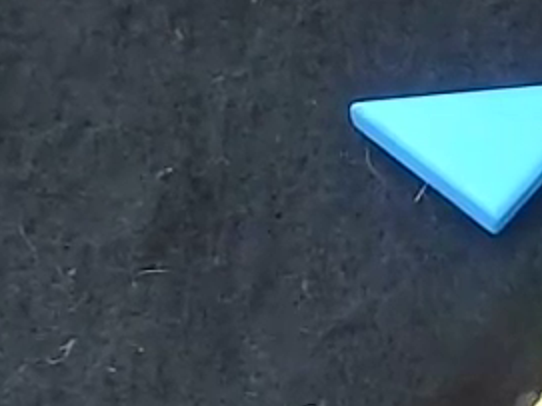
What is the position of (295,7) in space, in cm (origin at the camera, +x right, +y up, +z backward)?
(0.5, 3.8, -18.2)

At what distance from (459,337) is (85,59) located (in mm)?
91

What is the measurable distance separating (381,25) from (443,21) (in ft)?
0.04

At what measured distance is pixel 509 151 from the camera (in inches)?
6.16

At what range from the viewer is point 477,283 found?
157mm

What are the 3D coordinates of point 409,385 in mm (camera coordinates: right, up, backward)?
(24, -31, -154)

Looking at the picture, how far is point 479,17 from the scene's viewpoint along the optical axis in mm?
174

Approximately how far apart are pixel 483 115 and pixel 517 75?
14 millimetres

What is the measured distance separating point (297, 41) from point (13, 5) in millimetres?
58

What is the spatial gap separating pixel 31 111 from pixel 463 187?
8.6 cm

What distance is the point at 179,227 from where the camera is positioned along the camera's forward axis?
6.77 inches

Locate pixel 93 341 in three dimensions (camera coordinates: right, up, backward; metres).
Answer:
(-0.032, -0.025, -0.168)

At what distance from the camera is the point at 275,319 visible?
16.2 centimetres

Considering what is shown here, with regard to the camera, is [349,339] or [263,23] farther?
[263,23]

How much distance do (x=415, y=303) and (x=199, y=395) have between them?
0.136ft

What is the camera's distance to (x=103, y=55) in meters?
0.19

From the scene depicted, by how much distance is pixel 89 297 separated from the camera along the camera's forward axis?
0.560 feet

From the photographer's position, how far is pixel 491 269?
6.20 inches

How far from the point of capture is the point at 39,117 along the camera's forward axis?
18.5 cm
